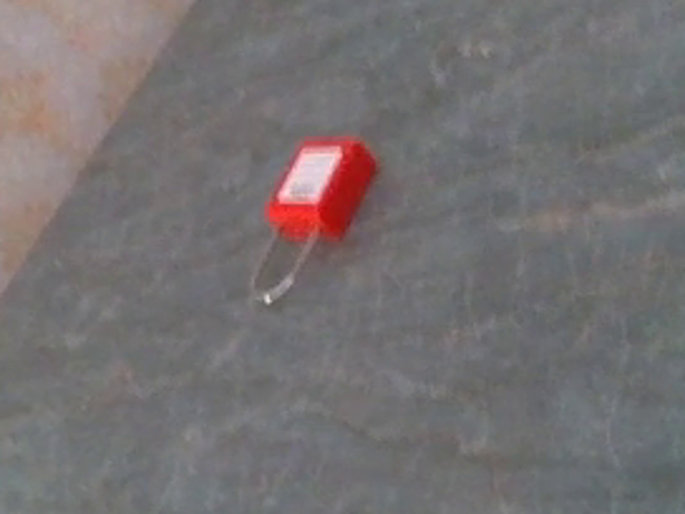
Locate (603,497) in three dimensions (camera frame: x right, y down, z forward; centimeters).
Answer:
(8.4, 7.8, 31.7)

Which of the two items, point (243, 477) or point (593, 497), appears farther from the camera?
point (243, 477)

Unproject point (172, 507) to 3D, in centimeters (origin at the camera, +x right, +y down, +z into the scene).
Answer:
(-7.6, 11.2, 42.8)

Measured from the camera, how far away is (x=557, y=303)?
37.6 cm

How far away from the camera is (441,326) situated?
0.40 meters

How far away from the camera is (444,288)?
0.41m

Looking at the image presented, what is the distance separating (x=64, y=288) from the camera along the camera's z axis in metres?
0.60

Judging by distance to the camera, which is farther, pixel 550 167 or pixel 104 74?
pixel 104 74

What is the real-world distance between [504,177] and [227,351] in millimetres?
151

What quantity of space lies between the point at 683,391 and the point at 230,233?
0.27 metres

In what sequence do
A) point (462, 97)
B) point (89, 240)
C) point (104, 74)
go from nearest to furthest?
point (462, 97), point (89, 240), point (104, 74)

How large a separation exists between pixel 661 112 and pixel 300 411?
188 millimetres

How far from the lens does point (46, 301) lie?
0.60 metres

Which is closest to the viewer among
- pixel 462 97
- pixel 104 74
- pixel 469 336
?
pixel 469 336

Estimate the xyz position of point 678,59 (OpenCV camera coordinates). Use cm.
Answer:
(13.5, -7.8, 41.8)

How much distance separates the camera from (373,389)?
1.319ft

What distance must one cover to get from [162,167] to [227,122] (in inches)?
1.99

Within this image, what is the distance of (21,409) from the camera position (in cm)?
54.4

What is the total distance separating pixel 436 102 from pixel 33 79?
1.189ft

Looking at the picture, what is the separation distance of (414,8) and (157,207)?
18.4 centimetres

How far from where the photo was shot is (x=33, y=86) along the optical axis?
728 millimetres

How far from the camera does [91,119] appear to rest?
763mm
